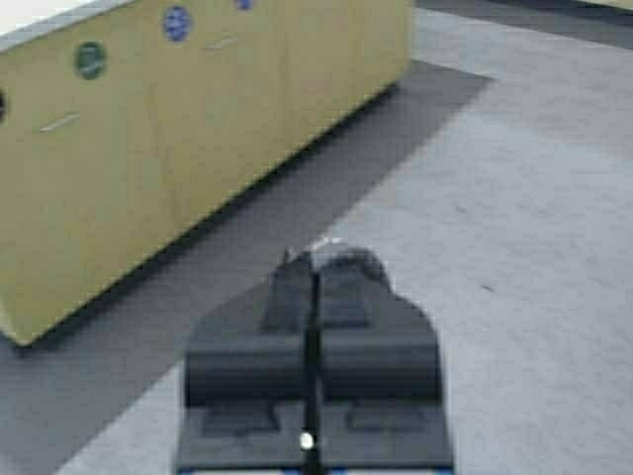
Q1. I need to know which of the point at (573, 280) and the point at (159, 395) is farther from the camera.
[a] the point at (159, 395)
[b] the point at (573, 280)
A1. [b]

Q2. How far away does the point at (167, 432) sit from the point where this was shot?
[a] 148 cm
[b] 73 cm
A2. [a]

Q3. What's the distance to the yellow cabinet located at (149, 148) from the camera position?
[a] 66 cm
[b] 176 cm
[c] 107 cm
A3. [b]

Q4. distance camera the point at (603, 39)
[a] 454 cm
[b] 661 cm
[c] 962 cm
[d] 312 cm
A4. [d]

